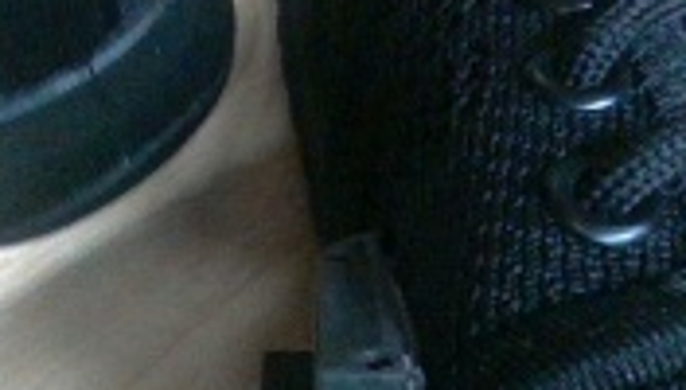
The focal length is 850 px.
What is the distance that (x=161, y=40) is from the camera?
0.437 ft

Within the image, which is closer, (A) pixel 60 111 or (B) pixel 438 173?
(B) pixel 438 173

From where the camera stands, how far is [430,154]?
105 mm

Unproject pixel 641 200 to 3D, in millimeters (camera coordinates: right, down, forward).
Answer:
(32, 1, 92)

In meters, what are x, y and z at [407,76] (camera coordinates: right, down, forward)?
(0.009, -0.016, 0.117)

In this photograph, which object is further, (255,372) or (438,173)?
(255,372)

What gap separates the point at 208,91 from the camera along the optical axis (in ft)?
0.51

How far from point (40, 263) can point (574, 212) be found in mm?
115

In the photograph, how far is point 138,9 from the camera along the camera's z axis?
126mm

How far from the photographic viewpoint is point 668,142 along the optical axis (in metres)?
0.09

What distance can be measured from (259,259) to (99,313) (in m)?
0.03

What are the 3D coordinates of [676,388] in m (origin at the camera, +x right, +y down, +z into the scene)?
(0.035, 0.020, 0.087)

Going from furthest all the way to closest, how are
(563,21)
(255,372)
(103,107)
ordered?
1. (255,372)
2. (103,107)
3. (563,21)

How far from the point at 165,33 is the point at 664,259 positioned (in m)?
0.08

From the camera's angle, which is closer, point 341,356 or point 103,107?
point 341,356

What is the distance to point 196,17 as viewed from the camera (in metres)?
0.14

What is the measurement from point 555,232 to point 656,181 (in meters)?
0.01

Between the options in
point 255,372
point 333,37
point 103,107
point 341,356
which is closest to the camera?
point 341,356

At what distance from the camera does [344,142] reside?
139mm

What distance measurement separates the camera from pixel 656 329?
3.31 inches

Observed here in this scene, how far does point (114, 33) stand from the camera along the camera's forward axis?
0.12 meters

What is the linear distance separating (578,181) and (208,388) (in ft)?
0.33

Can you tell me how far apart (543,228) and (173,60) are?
71 millimetres
